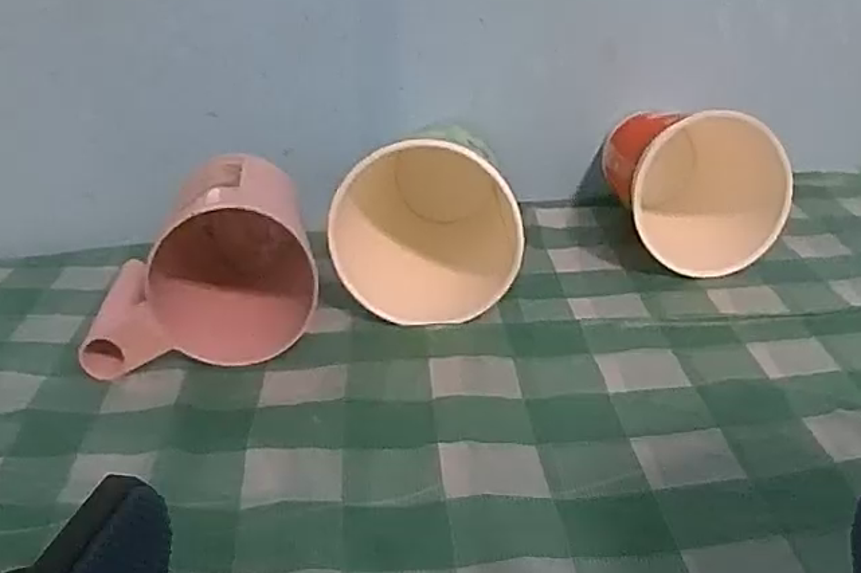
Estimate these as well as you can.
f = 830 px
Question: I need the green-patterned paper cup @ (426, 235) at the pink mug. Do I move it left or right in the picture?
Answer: left

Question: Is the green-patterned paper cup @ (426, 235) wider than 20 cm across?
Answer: No.

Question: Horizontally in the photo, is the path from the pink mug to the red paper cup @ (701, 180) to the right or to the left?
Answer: right

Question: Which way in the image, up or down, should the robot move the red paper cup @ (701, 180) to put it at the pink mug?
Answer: down

